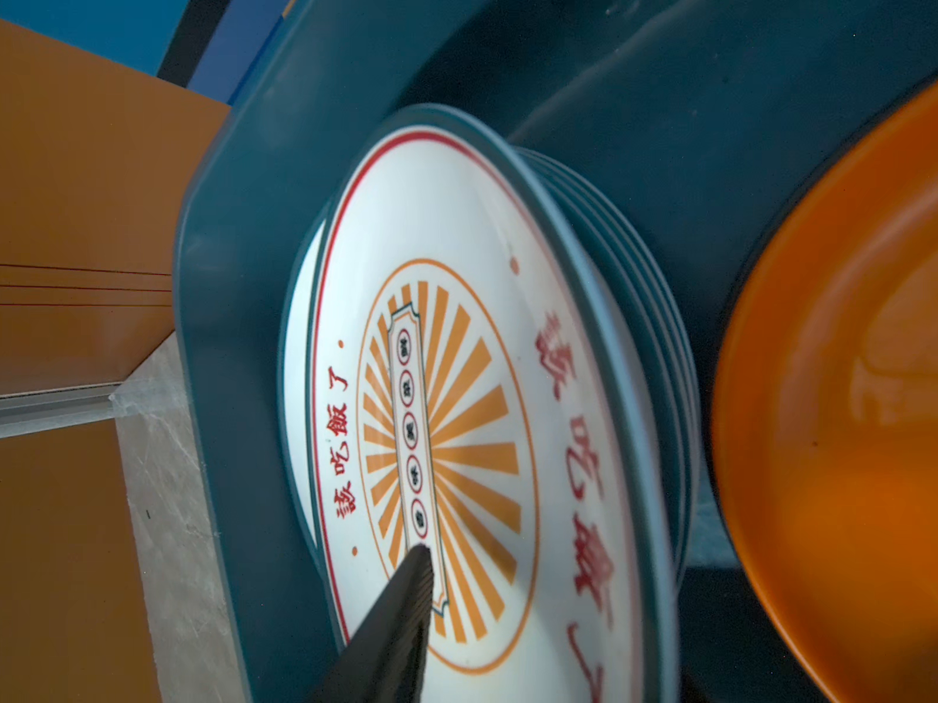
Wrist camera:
What horizontal-and-vertical displacement aligns the gripper with the orange plate at column 899, row 389 in m?
Answer:
0.090 to the right / 0.038 up
Measured only along the gripper's pointing direction, how far away from the fingertips is the orange plate at column 899, row 389 in m? Digits only.
Answer:
0.013
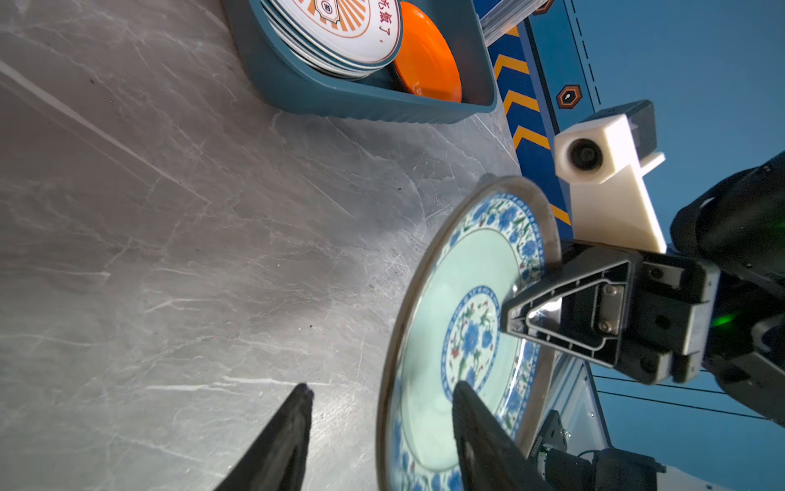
What horizontal-and-vertical displacement aligns the gripper with the plastic bin at column 301, row 91 in m?
Answer:
0.060 to the left / 0.089 up
Measured only along the gripper's pointing direction, how far away from the fingertips is the orange plate at column 426, row 67 in m? Digits only.
Answer:
0.400
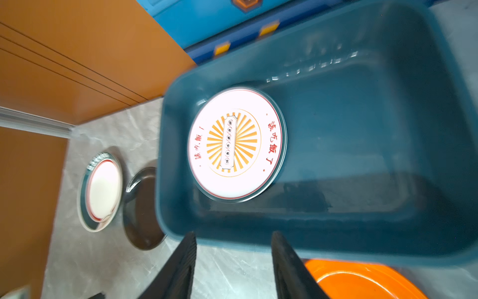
What horizontal-and-vertical displacement aligns the gripper with the orange plate at column 351, row 280 in m?
Answer:
0.141 to the right / 0.136 down
Measured only along the gripper's pointing direction, how far away from the fingertips is the orange plate at column 351, row 280 in m? Digits only.
Answer:
0.046
